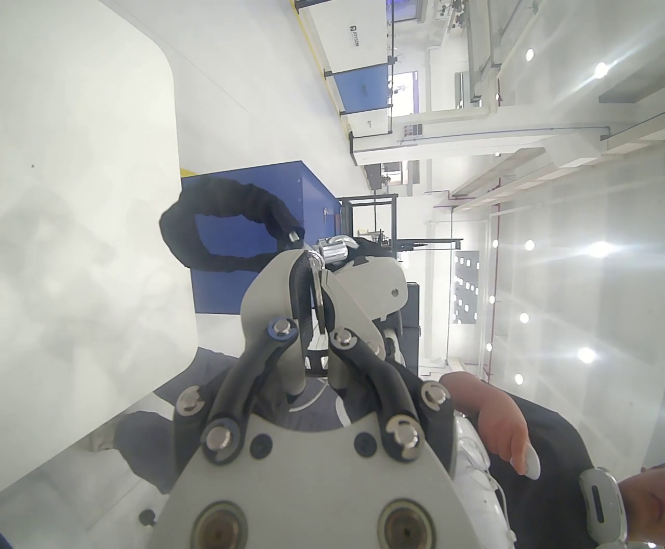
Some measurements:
In this image, which is closer: the spot at column 368, row 55 or the spot at column 415, row 209? The spot at column 368, row 55.
Distance of the spot at column 474, row 193 from the lens? I need it in m. 7.37 m.
Pick the farther one: the spot at column 158, row 34 or the spot at column 254, row 370. The spot at column 158, row 34.
Kindly provide the distance between the spot at column 254, row 370 and the spot at column 158, row 34. I need it in m. 1.77 m.
For this image, is the camera closer to the spot at column 147, row 515 or not, when compared with the spot at column 290, row 79? Yes.
For the log: distance between the spot at column 415, row 209 and the spot at column 147, row 515? I need it in m. 8.01 m.
